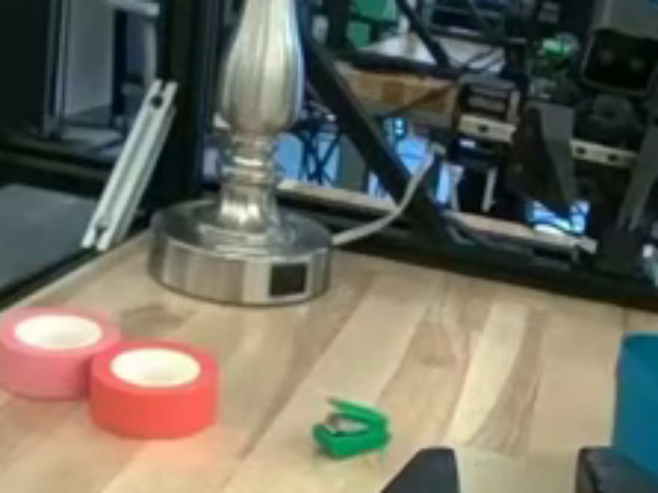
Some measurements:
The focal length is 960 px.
Point <25, 462> or point <621, 101>: which one is farther away from the camera? Tell me briefly. The more distant is point <621, 101>.
What's the straight distance from point <278, 234> over to point <511, 408>? Tell me briefly. ~8.9 inches
What's the range from the camera to point <278, 234>? Tell me briefly. 27.2 inches from the camera.
